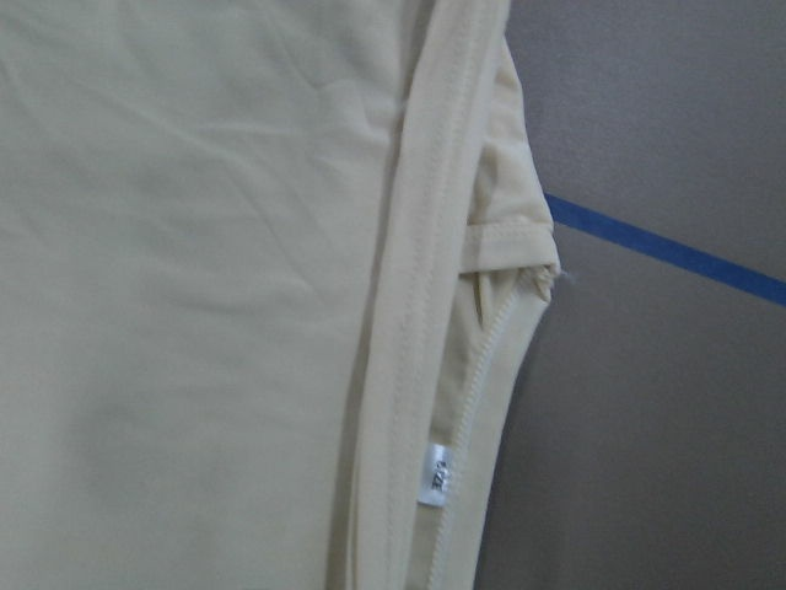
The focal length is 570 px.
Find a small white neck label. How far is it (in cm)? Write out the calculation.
Location: (441, 473)
Endpoints: (431, 505), (442, 445)
Size in pixels = sqrt((442 - 431)^2 + (505 - 445)^2) = 61 px
True size: about 2.2 cm
Depth = focal length * true size / size in pixels = 570 * 2.2 / 61 = 20.6 cm
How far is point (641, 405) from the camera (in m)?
0.226
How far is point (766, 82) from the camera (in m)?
0.260
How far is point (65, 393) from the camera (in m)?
0.193
